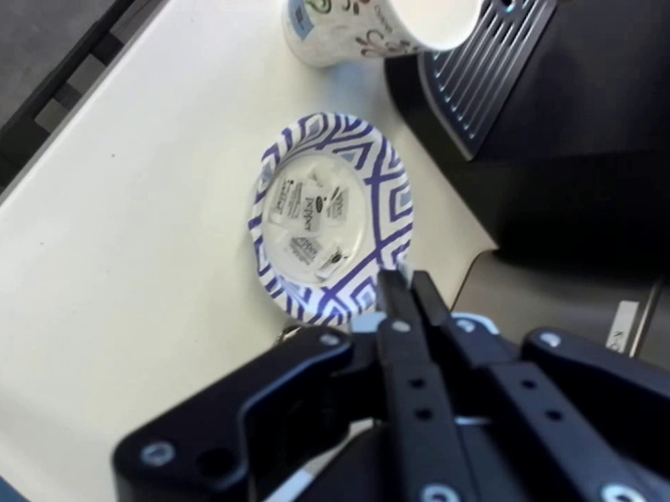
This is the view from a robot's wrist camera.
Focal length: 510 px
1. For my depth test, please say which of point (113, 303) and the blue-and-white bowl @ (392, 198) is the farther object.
The blue-and-white bowl @ (392, 198).
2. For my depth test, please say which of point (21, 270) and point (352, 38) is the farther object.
Point (352, 38).
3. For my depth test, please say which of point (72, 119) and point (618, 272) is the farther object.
Point (618, 272).
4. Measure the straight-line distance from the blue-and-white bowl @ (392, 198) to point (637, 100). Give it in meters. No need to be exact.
0.18 meters.
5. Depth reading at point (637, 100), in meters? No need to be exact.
0.38 meters.
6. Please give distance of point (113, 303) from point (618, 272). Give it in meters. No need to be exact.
0.38 meters.
